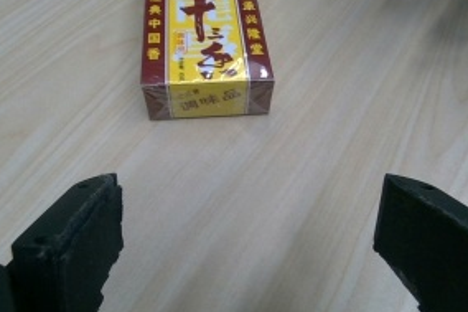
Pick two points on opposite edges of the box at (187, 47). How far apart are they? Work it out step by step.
Actual size ≈ 5.7 cm
Edges: (144, 47), (266, 47)
Size in pixels = 266 - 144 = 122 px
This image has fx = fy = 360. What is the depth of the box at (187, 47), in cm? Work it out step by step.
Distance from the camera = focal length · actual size / size in pixels = 360 · 5.7 / 122 = 16.8 cm
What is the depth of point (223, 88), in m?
0.161
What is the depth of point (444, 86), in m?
0.187
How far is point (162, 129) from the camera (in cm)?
17.4
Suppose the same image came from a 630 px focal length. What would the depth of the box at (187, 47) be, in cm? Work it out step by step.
Distance from the camera = focal length · actual size / size in pixels = 630 · 5.7 / 122 = 29.4 cm
